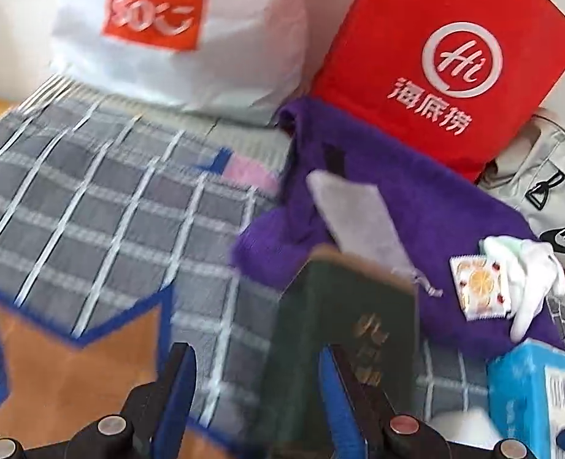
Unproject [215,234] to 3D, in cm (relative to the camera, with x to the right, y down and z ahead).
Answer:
(-4.9, 0.3, 27.2)

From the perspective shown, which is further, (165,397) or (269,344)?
(269,344)

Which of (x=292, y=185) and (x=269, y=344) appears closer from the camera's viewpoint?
(x=269, y=344)

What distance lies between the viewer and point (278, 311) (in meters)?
0.255

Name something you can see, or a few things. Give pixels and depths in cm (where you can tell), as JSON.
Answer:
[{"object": "red paper bag", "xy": [448, 41], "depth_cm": 31.0}, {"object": "grey plaid bedspread", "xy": [67, 225], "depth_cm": 23.1}, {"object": "green box", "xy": [349, 348]}]

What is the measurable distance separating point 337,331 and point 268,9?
8.78 inches

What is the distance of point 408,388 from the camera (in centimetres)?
18.6

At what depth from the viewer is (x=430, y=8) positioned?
0.290 metres

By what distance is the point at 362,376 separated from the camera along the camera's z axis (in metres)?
0.180

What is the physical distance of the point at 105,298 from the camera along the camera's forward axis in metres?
0.213

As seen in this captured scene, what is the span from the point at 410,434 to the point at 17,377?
201 millimetres

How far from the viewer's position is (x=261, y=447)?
175 mm

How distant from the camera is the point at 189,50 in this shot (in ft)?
0.870

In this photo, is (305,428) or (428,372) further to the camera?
(428,372)

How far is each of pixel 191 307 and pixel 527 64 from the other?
39.4cm

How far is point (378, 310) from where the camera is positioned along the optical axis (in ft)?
0.691

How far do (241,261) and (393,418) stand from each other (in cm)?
18.7

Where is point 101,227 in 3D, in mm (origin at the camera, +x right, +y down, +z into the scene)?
(-125, -3, 241)
